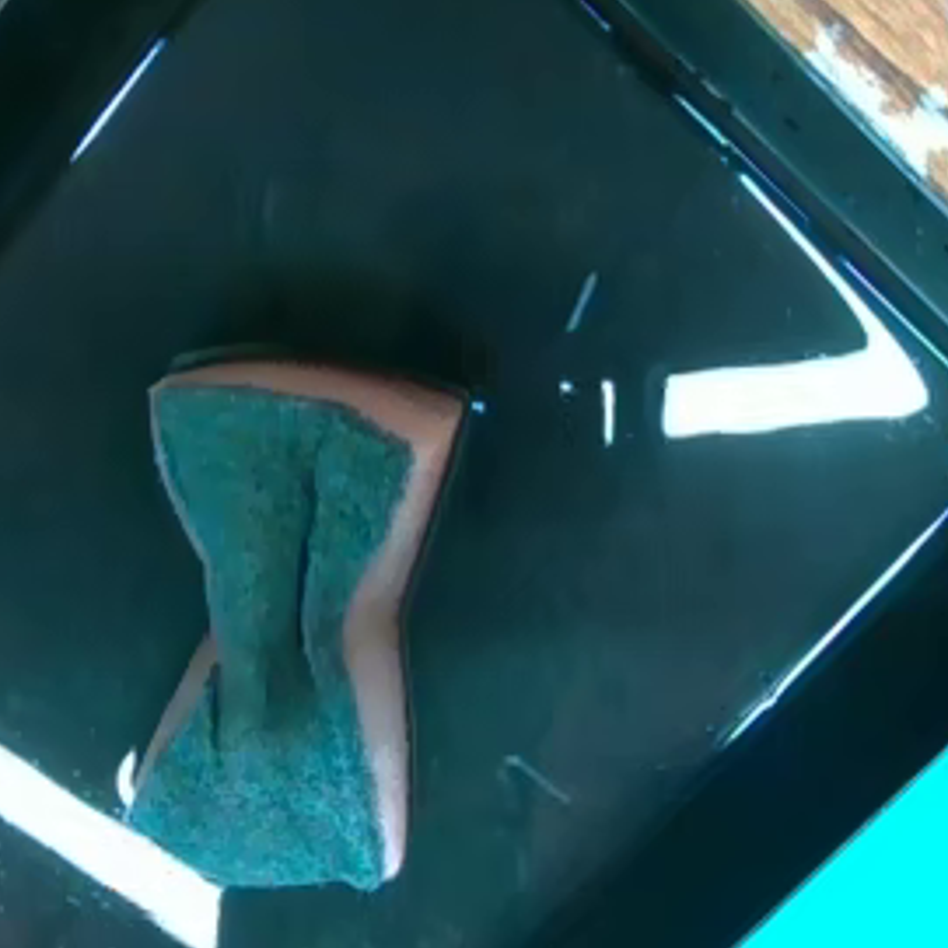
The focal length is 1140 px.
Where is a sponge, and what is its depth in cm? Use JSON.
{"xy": [299, 446], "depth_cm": 18.8}
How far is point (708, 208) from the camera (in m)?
0.207
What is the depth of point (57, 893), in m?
0.239
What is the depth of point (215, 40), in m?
0.199
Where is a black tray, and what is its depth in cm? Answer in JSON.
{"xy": [400, 127], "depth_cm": 20.3}
